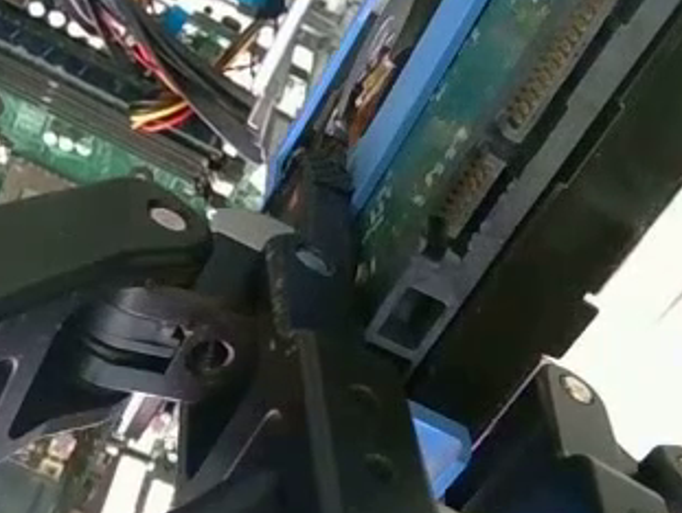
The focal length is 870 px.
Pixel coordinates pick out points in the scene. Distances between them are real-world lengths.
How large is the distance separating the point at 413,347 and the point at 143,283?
38 millimetres

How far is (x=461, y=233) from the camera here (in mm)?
112

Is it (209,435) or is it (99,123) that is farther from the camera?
(99,123)

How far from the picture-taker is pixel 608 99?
0.335ft

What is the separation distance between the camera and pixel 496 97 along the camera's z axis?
0.107 meters

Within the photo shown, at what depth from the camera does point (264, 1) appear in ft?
0.636

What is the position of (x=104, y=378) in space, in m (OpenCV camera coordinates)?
(-0.028, 0.014, 0.102)

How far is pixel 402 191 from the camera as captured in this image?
4.97 inches

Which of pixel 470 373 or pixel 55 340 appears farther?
pixel 470 373

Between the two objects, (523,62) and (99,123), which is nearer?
(523,62)

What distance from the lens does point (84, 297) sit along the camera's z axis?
9.3 cm

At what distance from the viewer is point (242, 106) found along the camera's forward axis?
330mm

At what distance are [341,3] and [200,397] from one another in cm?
17.1

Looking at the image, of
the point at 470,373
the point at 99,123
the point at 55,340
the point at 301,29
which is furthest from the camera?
the point at 99,123

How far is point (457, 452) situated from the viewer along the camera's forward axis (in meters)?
0.120

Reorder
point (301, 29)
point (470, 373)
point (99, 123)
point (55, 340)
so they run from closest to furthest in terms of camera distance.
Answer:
point (55, 340) → point (470, 373) → point (301, 29) → point (99, 123)

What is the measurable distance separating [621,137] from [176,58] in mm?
247

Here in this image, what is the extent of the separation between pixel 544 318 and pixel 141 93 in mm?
291

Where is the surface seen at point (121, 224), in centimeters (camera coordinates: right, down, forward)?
(-2.6, -0.4, 10.3)

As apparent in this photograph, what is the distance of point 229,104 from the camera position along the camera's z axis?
328 millimetres

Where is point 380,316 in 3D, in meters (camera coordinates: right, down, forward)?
(0.005, 0.008, 0.115)

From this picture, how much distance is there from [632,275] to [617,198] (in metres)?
0.371
